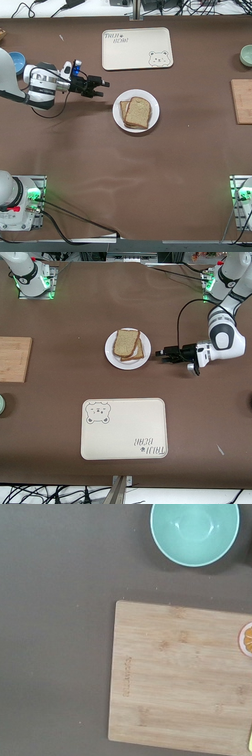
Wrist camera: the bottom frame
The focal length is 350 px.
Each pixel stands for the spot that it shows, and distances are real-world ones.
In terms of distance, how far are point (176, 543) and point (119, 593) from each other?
12.0 centimetres

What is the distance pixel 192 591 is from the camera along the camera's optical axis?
545 millimetres

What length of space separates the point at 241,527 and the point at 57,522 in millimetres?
280

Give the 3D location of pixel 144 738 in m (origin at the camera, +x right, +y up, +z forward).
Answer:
(0.032, -0.183, 0.587)

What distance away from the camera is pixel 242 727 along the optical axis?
0.55 meters

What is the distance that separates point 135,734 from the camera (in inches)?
23.19

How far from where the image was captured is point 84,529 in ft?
1.85

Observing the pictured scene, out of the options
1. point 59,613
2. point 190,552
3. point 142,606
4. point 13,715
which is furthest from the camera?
point 13,715

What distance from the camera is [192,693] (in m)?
0.56

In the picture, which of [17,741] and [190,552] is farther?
[17,741]

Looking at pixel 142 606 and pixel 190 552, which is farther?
pixel 142 606

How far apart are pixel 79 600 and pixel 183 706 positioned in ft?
0.79

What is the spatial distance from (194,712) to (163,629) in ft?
0.48

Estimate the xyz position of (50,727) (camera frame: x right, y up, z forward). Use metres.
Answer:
(-0.131, -0.172, 0.634)

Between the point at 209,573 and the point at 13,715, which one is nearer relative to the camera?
the point at 209,573

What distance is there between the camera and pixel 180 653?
1.804 ft

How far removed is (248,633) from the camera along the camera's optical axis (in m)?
0.52

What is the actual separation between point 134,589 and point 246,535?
0.617 feet

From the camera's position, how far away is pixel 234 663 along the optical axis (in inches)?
21.04

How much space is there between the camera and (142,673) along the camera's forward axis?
56.8 cm

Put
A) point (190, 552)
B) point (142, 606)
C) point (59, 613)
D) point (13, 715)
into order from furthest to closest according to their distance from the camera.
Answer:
point (13, 715)
point (59, 613)
point (142, 606)
point (190, 552)

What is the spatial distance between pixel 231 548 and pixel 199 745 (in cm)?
32.2

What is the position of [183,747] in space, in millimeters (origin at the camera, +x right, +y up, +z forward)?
(97, -197, 575)
